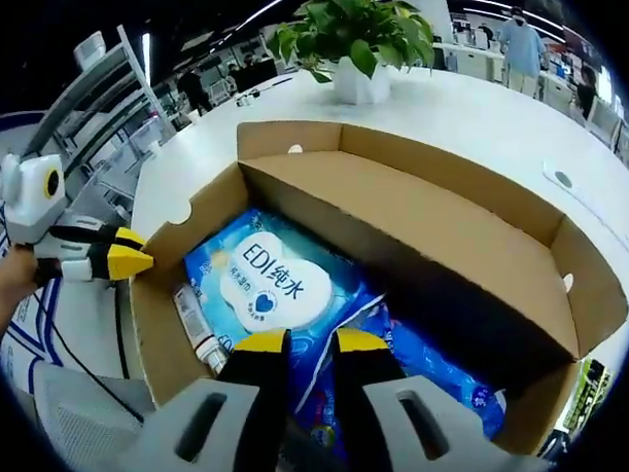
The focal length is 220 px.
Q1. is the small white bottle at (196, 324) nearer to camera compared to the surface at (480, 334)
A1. No

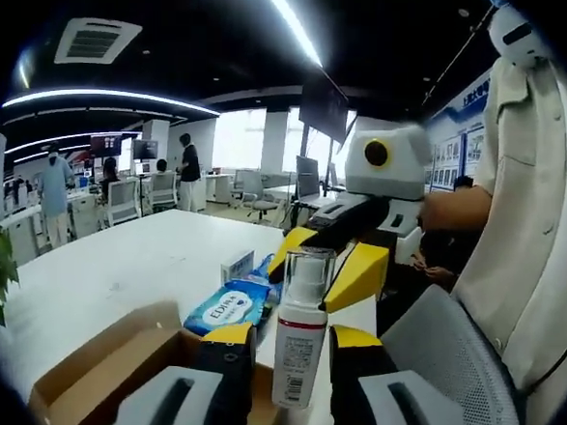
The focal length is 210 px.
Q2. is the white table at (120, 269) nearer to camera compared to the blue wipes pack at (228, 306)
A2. No

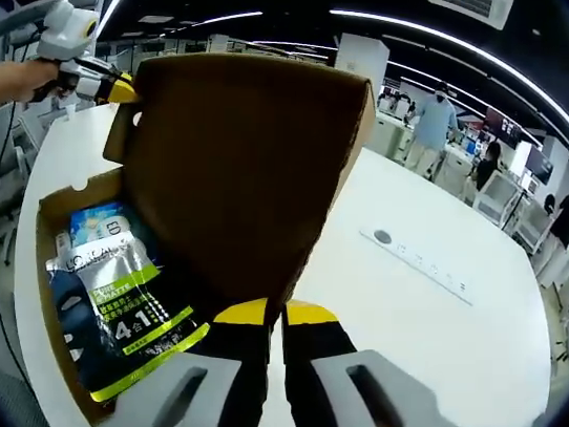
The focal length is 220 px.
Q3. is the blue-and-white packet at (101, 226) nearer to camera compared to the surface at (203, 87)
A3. No

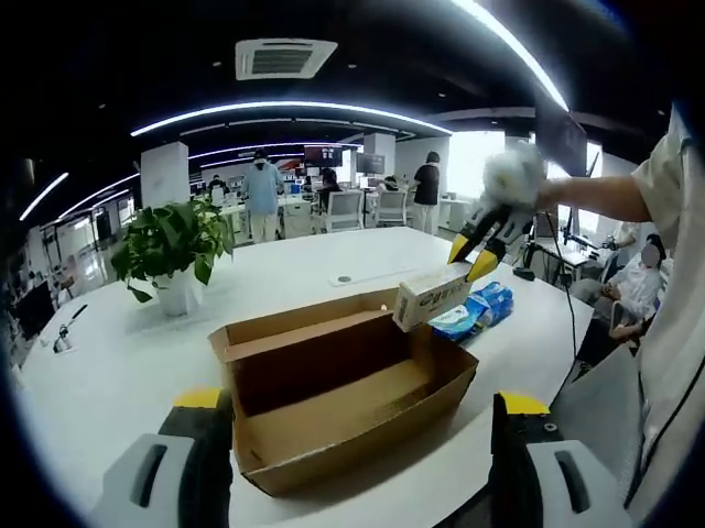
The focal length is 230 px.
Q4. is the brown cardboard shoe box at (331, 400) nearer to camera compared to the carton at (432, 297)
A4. No

